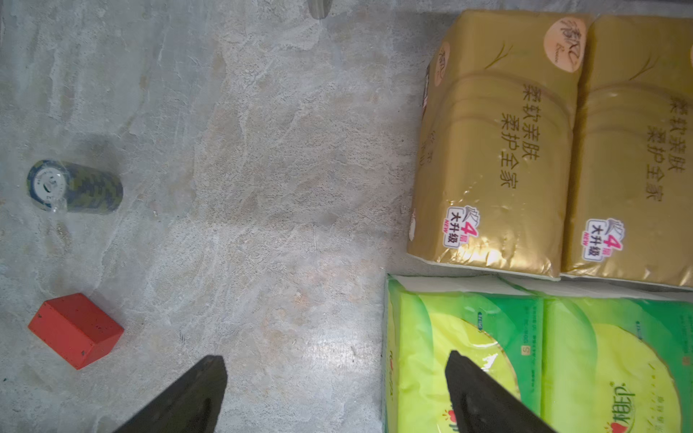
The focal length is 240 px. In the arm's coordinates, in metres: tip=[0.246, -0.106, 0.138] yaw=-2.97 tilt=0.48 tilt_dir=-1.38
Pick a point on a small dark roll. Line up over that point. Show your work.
Small dark roll: at (74, 186)
Where the gripper would land: (340, 284)
Gap right in the picture ~ -0.209 m
Gap up in the picture ~ 0.082 m
Picture right, in the arm's axes = (cos(yaw), sin(yaw)) = (cos(-2.97), sin(-2.97)) = (-0.985, -0.171)
Picture up, in the arm's axes = (-sin(yaw), cos(yaw)) = (0.171, -0.985)
Move = gap right * picture right + gap up * picture up = -0.209 * (-0.985, -0.171) + 0.082 * (0.171, -0.985) = (0.220, -0.045) m
Goal = tip + move = (0.246, -0.106) + (0.220, -0.045) = (0.466, -0.151) m
Distance to move = sqrt(0.220**2 + (-0.045)**2) = 0.225 m
Lined up before moving (within 0.02 m)? 0.225 >= 0.02, so no
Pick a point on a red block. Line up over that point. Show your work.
Red block: at (74, 329)
Where the gripper would land: (340, 284)
Gap right in the picture ~ -0.225 m
Gap up in the picture ~ -0.029 m
Picture right, in the arm's axes = (cos(yaw), sin(yaw)) = (cos(-2.97), sin(-2.97)) = (-0.985, -0.171)
Picture up, in the arm's axes = (-sin(yaw), cos(yaw)) = (0.171, -0.985)
Move = gap right * picture right + gap up * picture up = -0.225 * (-0.985, -0.171) + (-0.029) * (0.171, -0.985) = (0.217, 0.067) m
Goal = tip + move = (0.246, -0.106) + (0.217, 0.067) = (0.463, -0.039) m
Distance to move = sqrt(0.217**2 + 0.067**2) = 0.227 m
Lined up before moving (within 0.02 m)? 0.227 >= 0.02, so no
